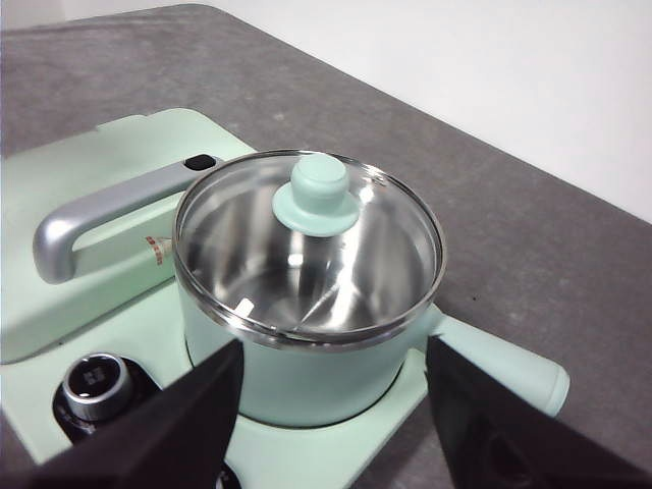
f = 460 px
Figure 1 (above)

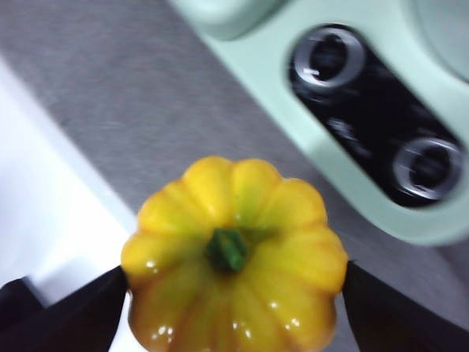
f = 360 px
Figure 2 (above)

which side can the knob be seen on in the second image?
Right
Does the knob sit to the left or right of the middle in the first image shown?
Left
